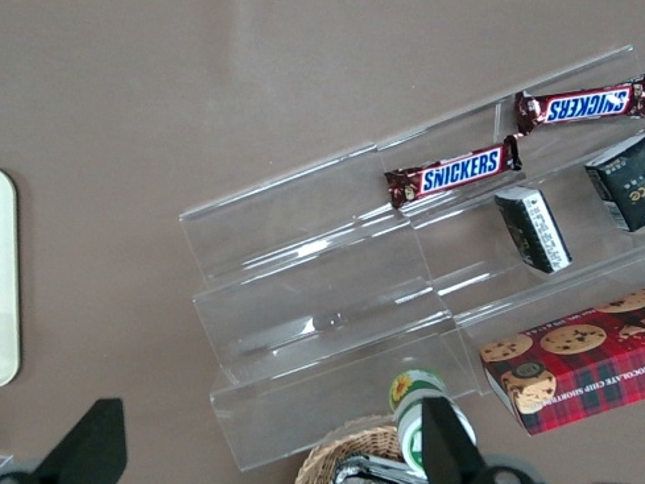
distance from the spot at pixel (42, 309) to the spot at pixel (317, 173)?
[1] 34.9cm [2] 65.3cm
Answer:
[1] 34.9cm
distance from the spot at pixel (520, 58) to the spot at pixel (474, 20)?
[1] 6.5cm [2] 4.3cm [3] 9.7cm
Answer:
[1] 6.5cm
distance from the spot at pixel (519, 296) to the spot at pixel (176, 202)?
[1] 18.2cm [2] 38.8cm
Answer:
[2] 38.8cm
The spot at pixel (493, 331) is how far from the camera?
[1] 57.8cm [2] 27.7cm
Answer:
[1] 57.8cm
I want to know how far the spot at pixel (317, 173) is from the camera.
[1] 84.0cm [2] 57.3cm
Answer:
[2] 57.3cm
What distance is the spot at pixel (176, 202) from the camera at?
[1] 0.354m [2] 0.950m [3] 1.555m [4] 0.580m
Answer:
[4] 0.580m
